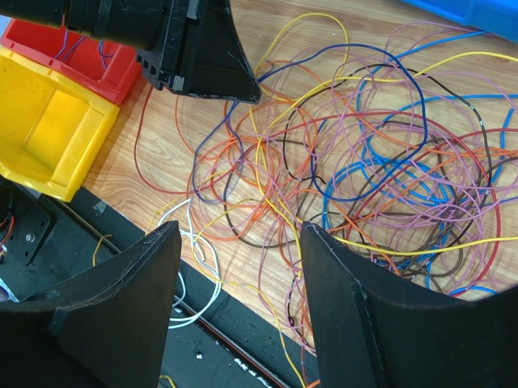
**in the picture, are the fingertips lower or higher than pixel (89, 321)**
higher

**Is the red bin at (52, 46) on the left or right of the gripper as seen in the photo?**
left

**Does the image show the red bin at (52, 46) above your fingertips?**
yes

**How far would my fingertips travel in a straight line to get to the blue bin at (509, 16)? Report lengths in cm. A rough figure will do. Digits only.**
22

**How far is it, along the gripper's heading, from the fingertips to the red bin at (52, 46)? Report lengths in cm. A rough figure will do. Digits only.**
36

